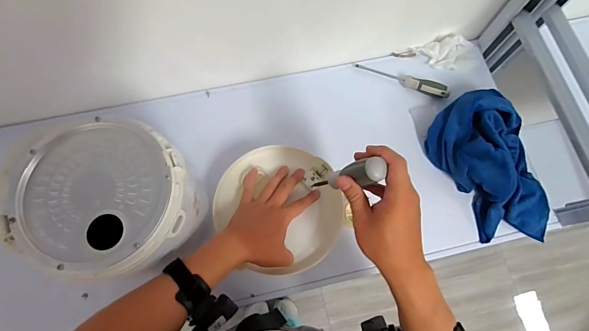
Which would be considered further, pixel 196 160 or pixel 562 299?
pixel 562 299

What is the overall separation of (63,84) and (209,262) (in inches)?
18.75

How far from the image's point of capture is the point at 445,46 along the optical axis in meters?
0.691

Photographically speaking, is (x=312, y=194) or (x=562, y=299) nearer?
(x=312, y=194)

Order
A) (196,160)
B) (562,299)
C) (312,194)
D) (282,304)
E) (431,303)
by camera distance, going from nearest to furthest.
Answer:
(431,303)
(312,194)
(196,160)
(282,304)
(562,299)

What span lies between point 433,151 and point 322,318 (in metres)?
1.086

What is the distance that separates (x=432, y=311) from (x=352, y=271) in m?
0.222

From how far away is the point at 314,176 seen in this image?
58.7 cm

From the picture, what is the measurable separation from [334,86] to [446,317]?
0.471 metres

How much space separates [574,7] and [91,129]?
1.234m

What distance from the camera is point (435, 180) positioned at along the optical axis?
0.671 m

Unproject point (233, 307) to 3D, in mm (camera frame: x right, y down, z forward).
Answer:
(-80, 188, 453)

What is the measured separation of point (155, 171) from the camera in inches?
16.45

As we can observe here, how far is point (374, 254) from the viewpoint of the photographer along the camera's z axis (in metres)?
0.379

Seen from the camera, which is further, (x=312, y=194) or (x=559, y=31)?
(x=559, y=31)

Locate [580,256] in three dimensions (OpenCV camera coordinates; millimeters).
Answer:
(1373, 439, 1652)

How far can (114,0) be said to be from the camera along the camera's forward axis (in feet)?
1.974

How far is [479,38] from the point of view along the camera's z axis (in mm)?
724

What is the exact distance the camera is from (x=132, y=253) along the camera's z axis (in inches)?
15.33

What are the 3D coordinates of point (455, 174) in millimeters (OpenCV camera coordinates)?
(284, 15, 606)

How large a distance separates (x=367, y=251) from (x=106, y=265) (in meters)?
0.294

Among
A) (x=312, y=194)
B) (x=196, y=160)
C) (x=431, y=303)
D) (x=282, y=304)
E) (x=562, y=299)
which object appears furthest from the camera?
(x=562, y=299)

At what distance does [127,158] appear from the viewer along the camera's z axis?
16.64 inches
